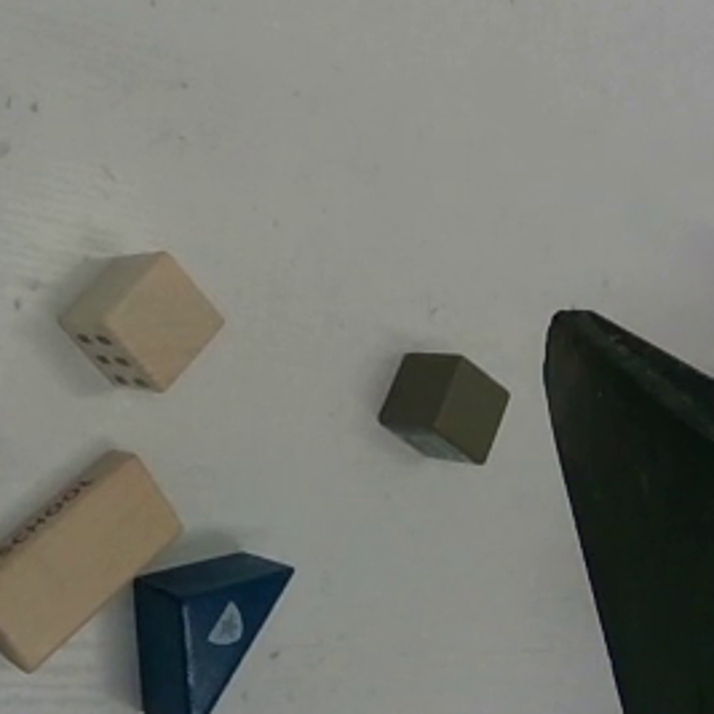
> If the image were rotated 180 degrees, which side of the blue triangular wedge would the long tan block seen at <68, 560> be on, right or left?
Right
> Measuring how far the dark grey cube seen at <442, 405> is from the long tan block seen at <68, 560>, with the tape's end hooked on the dark grey cube seen at <442, 405>, which way does the tape run across the photo: right or left?
Left
> If paper is unrolled rightward across the image from beyond both, which of the tan cube seen at <143, 319> or the dark grey cube seen at <442, 405> vanishes under it first?
The tan cube
> To fix the centring error on the blue triangular wedge, should the camera be rotated left or right?
Left
> With a dark bar growing down from the image's top, would the long tan block seen at <68, 560> stay uncovered longer than the dark grey cube seen at <442, 405>?
Yes
